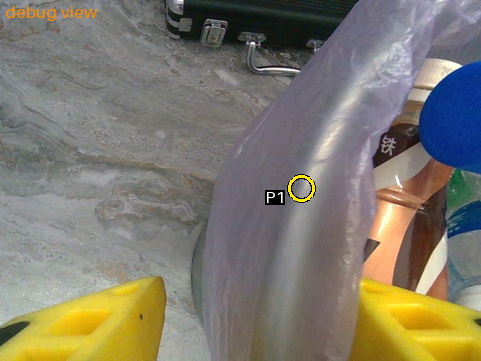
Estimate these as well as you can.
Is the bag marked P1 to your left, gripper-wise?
no
